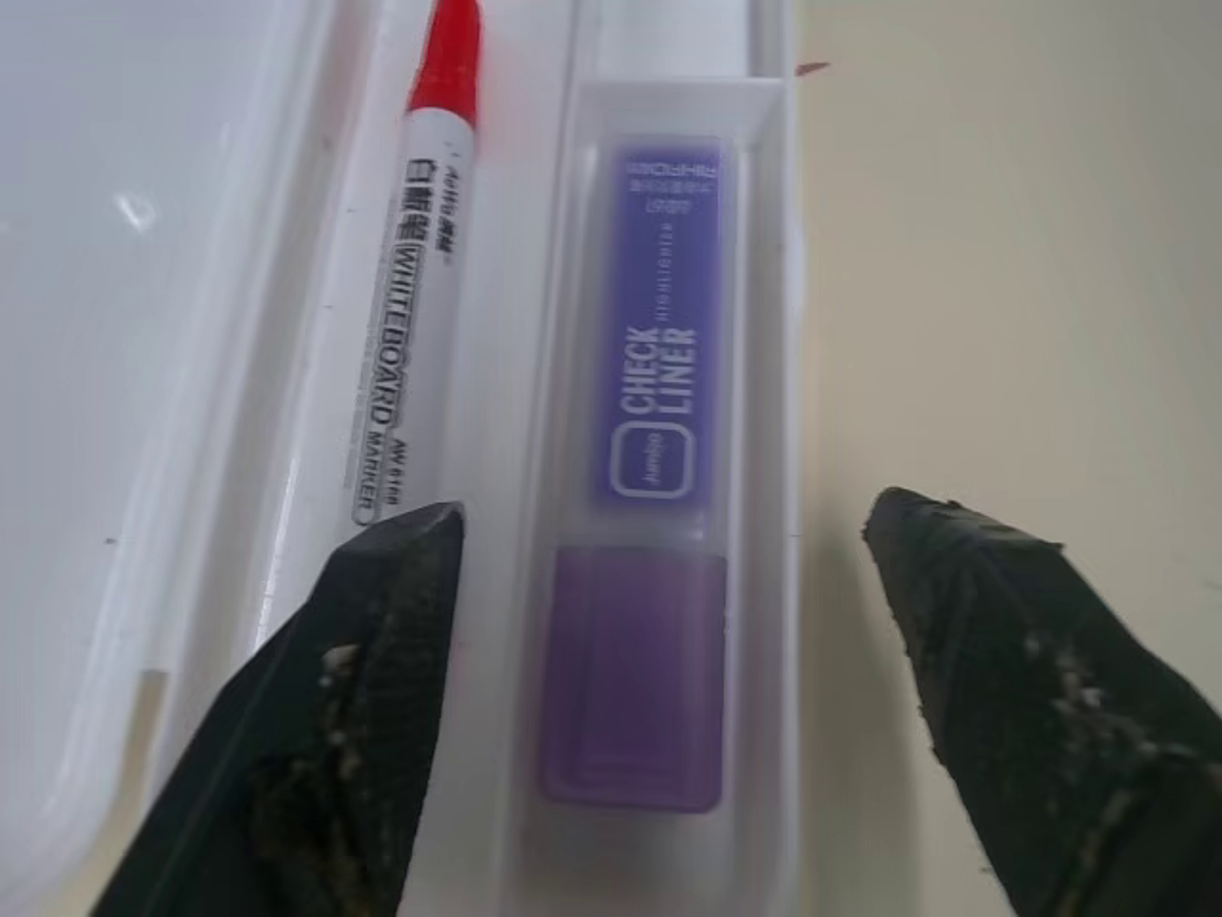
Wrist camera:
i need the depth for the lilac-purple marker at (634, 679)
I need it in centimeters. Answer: 10.5
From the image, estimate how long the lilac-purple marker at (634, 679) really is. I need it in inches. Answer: 4.2
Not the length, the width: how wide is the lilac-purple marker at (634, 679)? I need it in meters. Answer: 0.023
